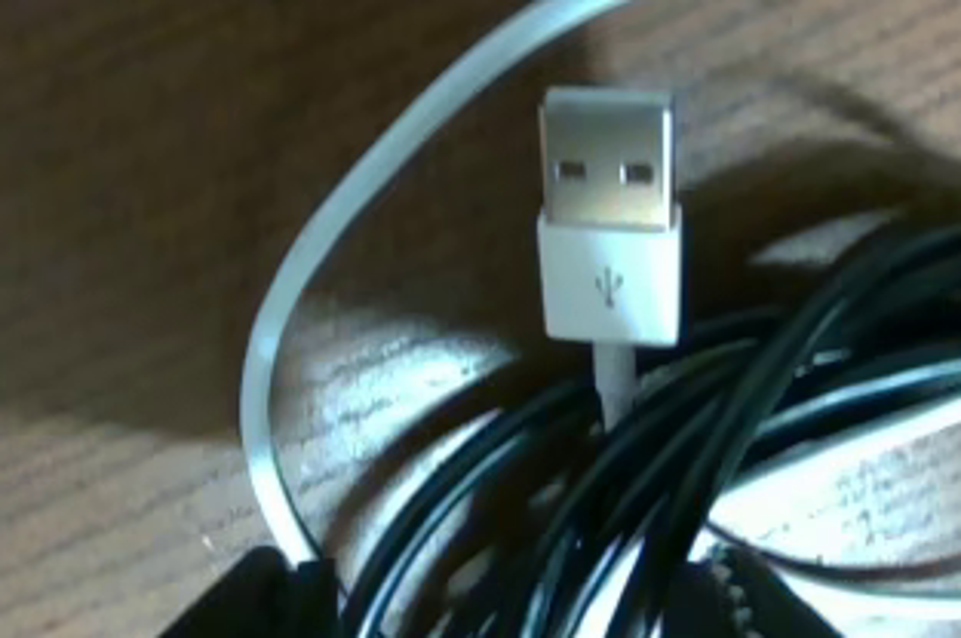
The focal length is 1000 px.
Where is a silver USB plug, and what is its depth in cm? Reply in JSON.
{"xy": [603, 127], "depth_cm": 9.1}
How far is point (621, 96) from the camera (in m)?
0.091
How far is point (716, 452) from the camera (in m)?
0.102
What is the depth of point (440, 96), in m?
0.097
